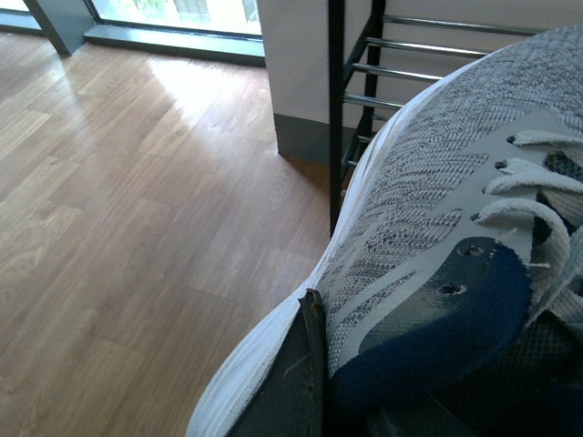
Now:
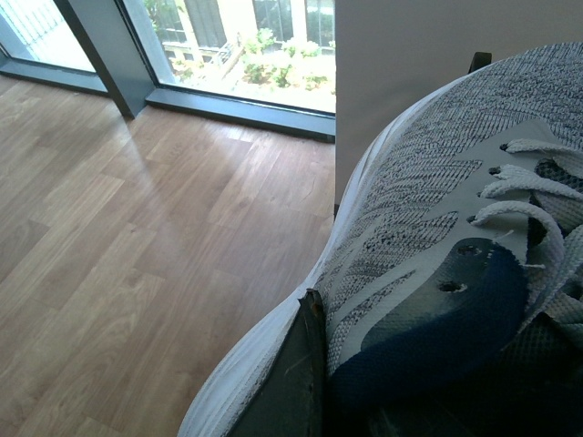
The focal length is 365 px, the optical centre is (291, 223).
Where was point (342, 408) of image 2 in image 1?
on the gripper
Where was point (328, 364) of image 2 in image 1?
on the gripper
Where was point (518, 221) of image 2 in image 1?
on the gripper
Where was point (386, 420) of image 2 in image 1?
on the gripper
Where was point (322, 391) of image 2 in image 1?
on the gripper
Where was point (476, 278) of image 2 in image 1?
on the gripper
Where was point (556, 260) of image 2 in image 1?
on the gripper
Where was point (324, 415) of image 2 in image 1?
on the gripper
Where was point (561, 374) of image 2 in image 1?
on the gripper
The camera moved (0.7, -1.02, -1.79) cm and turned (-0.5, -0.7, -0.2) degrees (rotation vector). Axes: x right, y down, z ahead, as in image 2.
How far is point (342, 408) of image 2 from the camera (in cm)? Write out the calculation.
Match in image 1: it moves with the camera, so can't triangulate
Estimated depth ~ 6.6 cm
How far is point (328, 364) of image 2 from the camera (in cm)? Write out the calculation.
Match in image 1: it moves with the camera, so can't triangulate
Estimated depth ~ 7.4 cm
